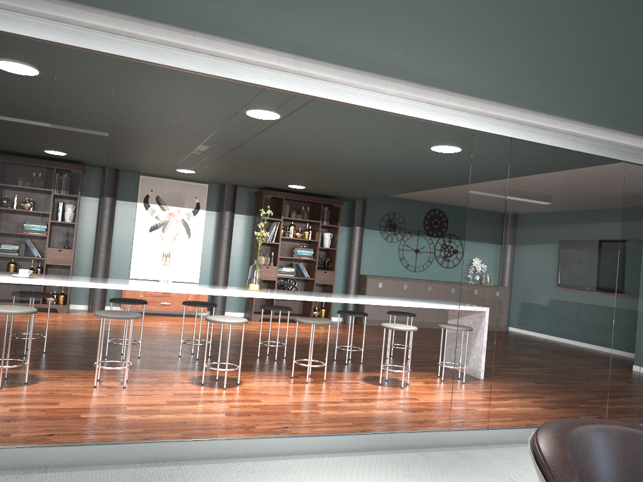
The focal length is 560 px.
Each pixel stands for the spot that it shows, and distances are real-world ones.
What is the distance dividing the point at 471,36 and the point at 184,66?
4.36 feet

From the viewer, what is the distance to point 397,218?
982 centimetres

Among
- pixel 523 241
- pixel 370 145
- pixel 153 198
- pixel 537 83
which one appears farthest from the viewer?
pixel 153 198

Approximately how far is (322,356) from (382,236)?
13.7ft

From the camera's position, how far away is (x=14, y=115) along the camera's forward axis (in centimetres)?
242

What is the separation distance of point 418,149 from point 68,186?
3038 millimetres

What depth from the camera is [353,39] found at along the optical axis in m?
2.53

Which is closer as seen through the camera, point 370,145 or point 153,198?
point 370,145

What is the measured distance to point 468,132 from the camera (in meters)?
4.02

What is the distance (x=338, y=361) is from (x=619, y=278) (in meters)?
2.81

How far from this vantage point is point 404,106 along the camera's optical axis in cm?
313

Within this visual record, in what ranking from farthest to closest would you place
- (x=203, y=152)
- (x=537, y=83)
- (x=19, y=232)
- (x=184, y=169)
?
(x=184, y=169), (x=203, y=152), (x=537, y=83), (x=19, y=232)

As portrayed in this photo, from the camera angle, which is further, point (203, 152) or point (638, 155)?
point (203, 152)

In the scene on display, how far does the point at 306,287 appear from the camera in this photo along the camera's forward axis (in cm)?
899

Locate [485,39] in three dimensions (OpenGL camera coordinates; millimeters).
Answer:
(705, 867, -2391)

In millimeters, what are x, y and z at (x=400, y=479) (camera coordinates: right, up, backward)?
(385, -1156, -2701)

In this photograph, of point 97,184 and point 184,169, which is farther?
point 184,169

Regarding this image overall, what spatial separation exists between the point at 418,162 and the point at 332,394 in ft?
7.79

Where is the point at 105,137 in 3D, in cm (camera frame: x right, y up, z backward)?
(-99, 48, -257)

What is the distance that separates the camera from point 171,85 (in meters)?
3.50

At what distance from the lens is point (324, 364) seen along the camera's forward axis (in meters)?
4.70

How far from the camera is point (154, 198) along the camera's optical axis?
8.23 m

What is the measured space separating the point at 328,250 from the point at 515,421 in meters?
5.87
